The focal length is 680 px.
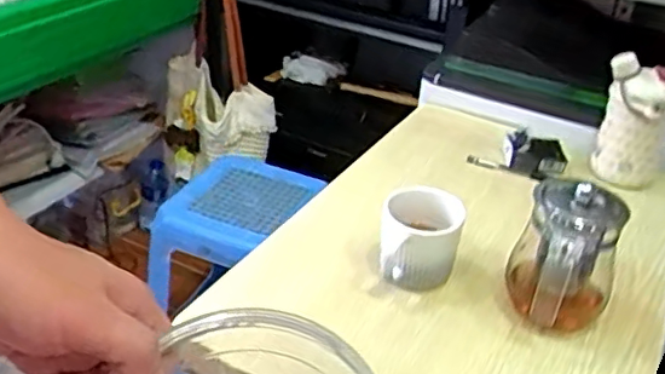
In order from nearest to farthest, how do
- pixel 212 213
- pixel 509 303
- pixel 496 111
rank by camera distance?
1. pixel 509 303
2. pixel 496 111
3. pixel 212 213

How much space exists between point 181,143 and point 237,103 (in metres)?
0.170

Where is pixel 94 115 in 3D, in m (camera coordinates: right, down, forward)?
(-0.525, -0.158, 1.502)

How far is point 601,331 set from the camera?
25.28 inches

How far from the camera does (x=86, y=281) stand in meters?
0.334

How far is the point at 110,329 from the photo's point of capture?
0.326 metres

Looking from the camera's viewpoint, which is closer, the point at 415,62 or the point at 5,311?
the point at 5,311

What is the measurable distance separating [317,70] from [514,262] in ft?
3.101

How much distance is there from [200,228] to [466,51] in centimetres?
53.3

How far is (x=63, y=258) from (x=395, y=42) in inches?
42.24

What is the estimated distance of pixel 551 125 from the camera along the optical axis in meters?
0.954

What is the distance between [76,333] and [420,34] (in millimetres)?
1080

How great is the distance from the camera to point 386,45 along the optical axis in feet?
4.425

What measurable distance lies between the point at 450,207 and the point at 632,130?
30.2 cm

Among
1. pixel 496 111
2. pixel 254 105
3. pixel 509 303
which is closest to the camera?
pixel 509 303

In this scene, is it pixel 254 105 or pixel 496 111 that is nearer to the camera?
pixel 496 111

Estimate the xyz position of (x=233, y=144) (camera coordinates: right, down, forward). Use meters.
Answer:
(-0.223, -0.096, 1.539)

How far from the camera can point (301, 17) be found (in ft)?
4.635

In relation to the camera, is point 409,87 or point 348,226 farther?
point 409,87

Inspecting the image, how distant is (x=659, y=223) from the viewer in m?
0.812

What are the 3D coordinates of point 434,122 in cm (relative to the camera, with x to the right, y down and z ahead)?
(15.1, -9.5, 100.3)

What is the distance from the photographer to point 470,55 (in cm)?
108.8

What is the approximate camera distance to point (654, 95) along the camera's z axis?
0.801 metres
